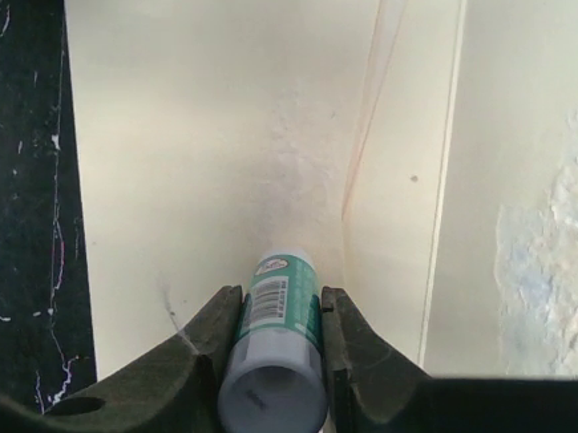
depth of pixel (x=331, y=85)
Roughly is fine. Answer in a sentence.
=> Measured from the camera, pixel (x=331, y=85) is 16 centimetres away.
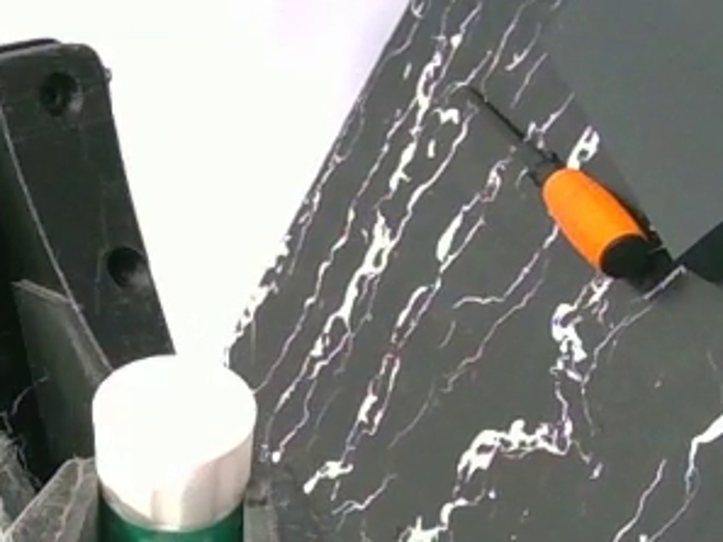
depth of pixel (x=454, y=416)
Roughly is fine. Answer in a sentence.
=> Measured from the camera, pixel (x=454, y=416) is 53 centimetres away.
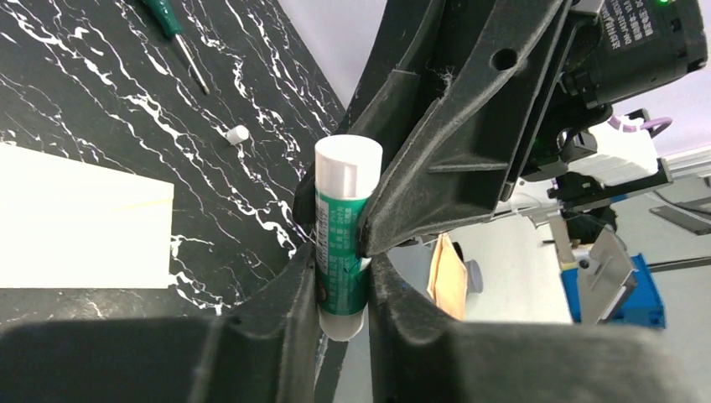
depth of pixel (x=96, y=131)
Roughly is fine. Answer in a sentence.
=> Measured from the camera, pixel (x=96, y=131) is 34 centimetres away.
